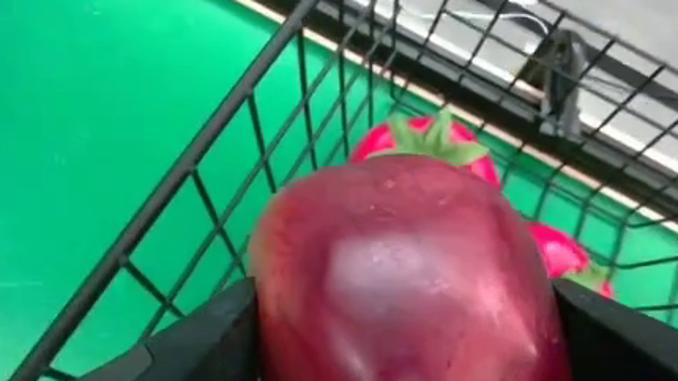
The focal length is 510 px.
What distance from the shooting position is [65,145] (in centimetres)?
26.9

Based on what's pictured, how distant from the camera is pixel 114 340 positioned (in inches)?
9.21

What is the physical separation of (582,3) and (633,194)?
1607mm

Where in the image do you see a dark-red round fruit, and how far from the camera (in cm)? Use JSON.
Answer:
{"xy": [409, 331], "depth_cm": 7.9}

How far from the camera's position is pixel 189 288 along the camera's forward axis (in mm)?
248

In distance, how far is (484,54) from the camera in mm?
323

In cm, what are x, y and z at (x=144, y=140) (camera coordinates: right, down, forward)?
(-10.1, -2.6, 27.7)

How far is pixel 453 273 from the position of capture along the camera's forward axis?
84 mm

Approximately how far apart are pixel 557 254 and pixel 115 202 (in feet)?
0.677

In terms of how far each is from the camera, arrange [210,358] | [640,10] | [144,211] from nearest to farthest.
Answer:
[210,358]
[144,211]
[640,10]

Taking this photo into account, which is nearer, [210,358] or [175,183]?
[210,358]

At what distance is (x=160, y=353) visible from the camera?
2.83 inches

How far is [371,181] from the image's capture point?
4.01 inches

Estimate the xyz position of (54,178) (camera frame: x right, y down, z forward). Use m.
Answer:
(-0.140, -0.005, 0.261)

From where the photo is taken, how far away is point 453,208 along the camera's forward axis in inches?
3.69

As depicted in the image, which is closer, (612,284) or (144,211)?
(144,211)

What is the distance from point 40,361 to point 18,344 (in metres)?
0.143

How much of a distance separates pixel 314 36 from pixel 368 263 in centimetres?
25.6
